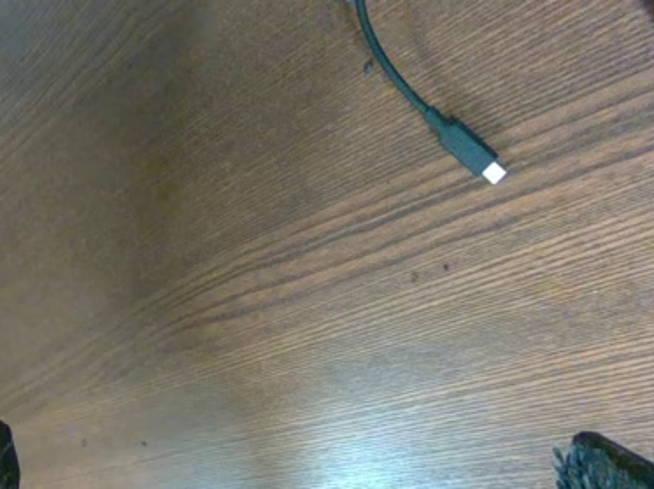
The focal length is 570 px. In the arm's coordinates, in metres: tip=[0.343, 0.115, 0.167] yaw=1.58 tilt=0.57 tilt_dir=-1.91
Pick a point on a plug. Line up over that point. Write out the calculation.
Plug: pixel (465, 144)
Going straight down, the gripper lands at: (509, 245)
Error right in the picture: about -0.020 m
Error up in the picture: about 0.042 m
Picture right, in the arm's axes = (cos(yaw), sin(yaw)) = (cos(1.58), sin(1.58)) = (-0.009, 1.000)
Picture up, in the arm's axes = (-sin(yaw), cos(yaw)) = (-1.000, -0.009)
Move = error right * picture right + error up * picture up = -0.020 * (-0.009, 1.000) + 0.042 * (-1.000, -0.009) = (-0.042, -0.020) m
Target = tip + move = (0.343, 0.115) + (-0.042, -0.020) = (0.301, 0.095) m
Distance to move = sqrt((-0.042)^2 + (-0.020)^2) = 0.047 m
Already lined up (within 0.02 m)? 0.047 >= 0.02, so no
